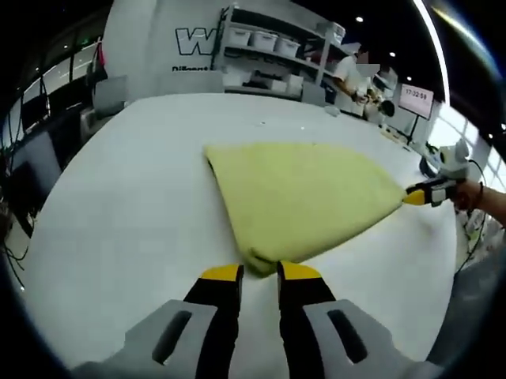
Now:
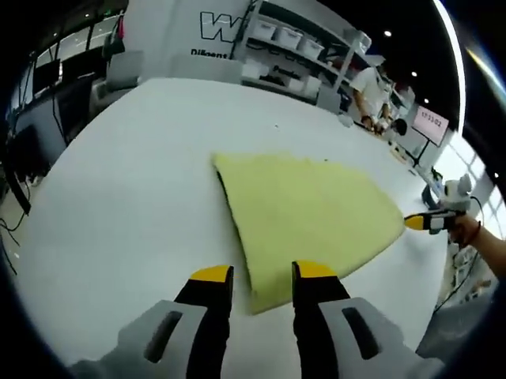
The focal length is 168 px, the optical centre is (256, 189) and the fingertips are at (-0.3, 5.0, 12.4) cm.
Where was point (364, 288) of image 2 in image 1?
[365, 261]
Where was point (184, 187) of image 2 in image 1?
[178, 182]
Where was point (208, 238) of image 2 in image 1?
[202, 224]
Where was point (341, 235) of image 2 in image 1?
[336, 206]
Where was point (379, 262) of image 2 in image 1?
[380, 230]
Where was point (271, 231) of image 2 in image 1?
[263, 210]
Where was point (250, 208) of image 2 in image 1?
[241, 192]
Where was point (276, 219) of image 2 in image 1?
[267, 198]
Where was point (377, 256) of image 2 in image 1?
[377, 223]
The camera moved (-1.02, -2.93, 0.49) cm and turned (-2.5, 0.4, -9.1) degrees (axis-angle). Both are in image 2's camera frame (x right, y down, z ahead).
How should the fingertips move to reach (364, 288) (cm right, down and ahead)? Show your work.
Match in image 1: (365, 261)
Lens distortion: too large to triangulate
Estimated depth ~ 14.7 cm
Right of the camera ~ 13.2 cm
Down from the camera ~ 12.2 cm
From the fingertips = (right, down, depth) - fingertips = (13.2, 12.2, 14.7) - (-0.3, 5.0, 12.4) = (13.5, 7.2, 2.3) cm
Between the fingers? no
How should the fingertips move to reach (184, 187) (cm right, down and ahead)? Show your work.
Match in image 1: (178, 182)
Lens distortion: too large to triangulate
Estimated depth ~ 18.5 cm
Right of the camera ~ -8.5 cm
Down from the camera ~ -0.2 cm
From the fingertips = (right, down, depth) - fingertips = (-8.5, -0.2, 18.5) - (-0.3, 5.0, 12.4) = (-8.2, -5.2, 6.1) cm
Between the fingers? no
